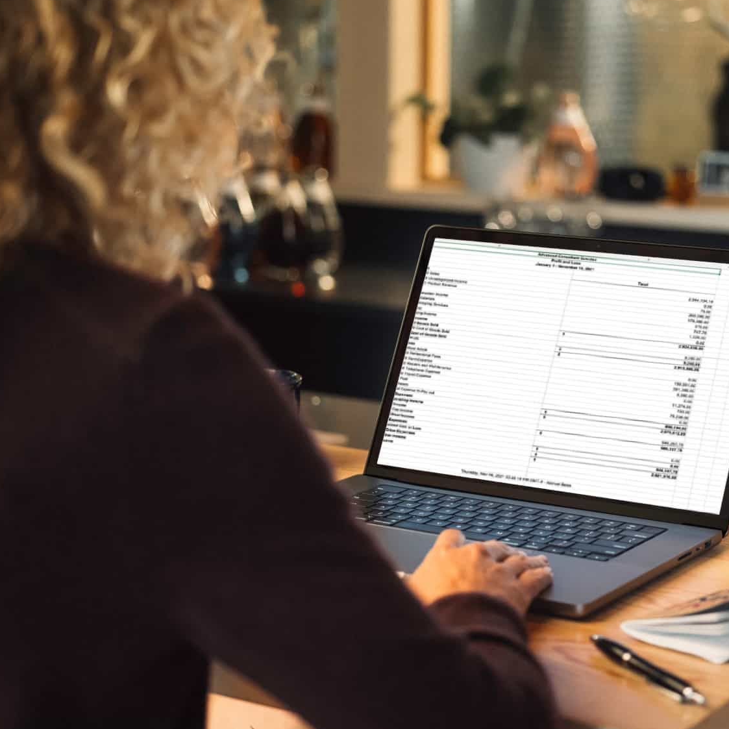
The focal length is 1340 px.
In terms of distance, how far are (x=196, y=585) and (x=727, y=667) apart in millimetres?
380

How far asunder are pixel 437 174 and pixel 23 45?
108 inches

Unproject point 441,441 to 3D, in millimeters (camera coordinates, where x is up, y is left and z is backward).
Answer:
(-70, -69, -1211)

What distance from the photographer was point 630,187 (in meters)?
2.91

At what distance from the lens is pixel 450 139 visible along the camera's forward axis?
3052 millimetres

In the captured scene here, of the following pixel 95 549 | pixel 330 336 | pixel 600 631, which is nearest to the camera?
pixel 95 549

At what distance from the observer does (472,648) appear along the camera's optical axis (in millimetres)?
706

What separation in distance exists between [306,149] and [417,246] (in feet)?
1.13

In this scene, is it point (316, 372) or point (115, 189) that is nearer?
point (115, 189)

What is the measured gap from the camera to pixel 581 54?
10.1 feet

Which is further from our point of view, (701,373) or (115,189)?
(701,373)

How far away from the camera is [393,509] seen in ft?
3.74

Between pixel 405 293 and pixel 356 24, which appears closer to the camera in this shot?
pixel 405 293

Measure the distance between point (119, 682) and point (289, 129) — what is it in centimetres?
277

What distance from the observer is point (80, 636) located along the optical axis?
2.13 feet

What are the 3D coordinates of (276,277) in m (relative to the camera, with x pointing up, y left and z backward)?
(0.18, 0.19, -2.85)

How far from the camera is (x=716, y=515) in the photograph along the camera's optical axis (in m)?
1.09

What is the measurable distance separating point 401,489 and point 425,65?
222cm

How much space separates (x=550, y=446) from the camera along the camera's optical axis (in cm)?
117

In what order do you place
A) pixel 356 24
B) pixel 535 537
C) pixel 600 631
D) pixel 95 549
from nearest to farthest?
pixel 95 549
pixel 600 631
pixel 535 537
pixel 356 24

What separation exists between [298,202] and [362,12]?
60 cm

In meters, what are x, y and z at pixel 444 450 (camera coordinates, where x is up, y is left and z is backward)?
(-0.08, -0.07, -1.21)

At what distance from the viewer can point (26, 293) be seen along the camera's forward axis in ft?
2.12
